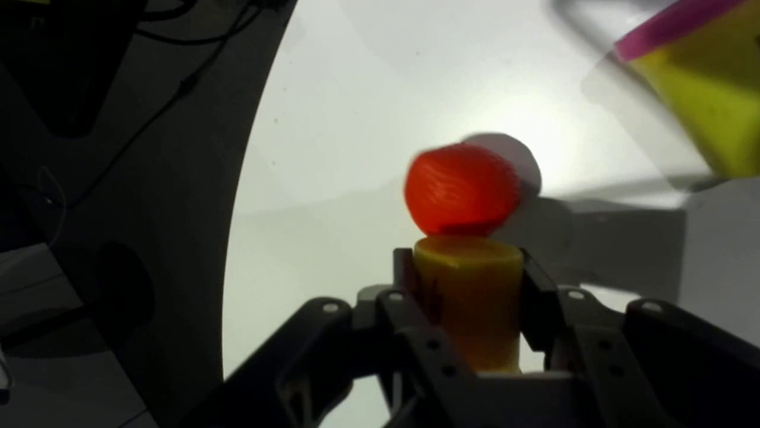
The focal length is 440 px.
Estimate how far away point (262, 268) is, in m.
0.289
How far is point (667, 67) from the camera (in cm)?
12.8
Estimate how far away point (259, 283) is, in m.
0.293
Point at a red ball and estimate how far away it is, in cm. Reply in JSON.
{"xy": [463, 182], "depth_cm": 16.4}
